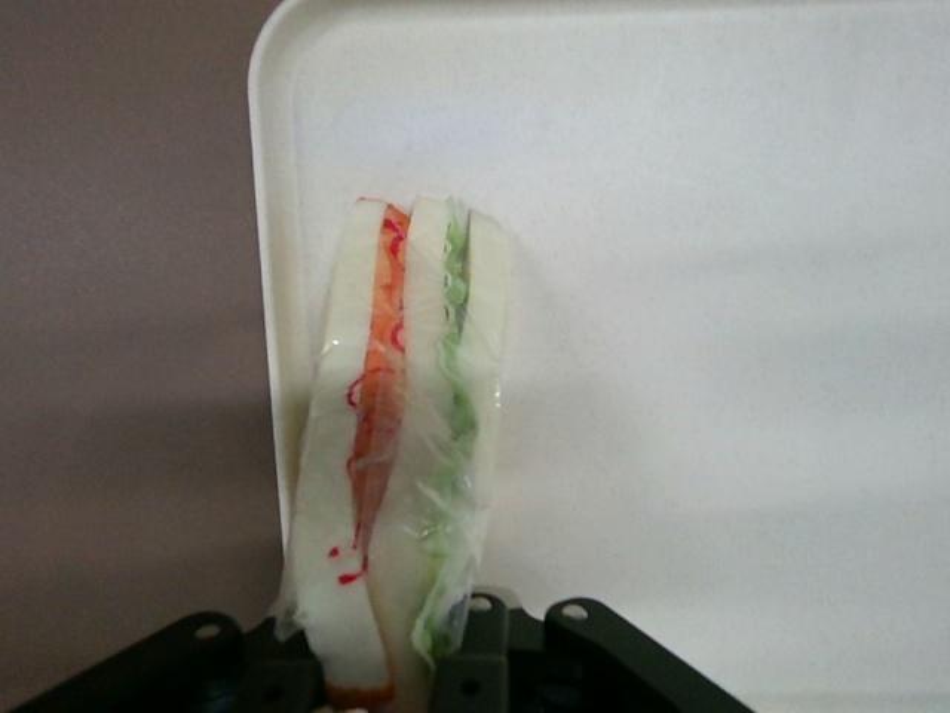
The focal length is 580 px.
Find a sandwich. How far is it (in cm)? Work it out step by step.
Pixel: (401, 446)
Endpoints: (301, 441), (495, 466)
Span in the image = sqrt((495 - 301)^2 + (466 - 441)^2) = 196 px
True span ≈ 4.3 cm
Distance from the camera = focal length * true span / span in the image = 580 * 4.3 / 196 = 12.7 cm
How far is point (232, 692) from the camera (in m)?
0.102
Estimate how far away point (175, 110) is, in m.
0.194
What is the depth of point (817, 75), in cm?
18.5
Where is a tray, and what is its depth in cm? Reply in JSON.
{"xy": [683, 297], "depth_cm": 19.4}
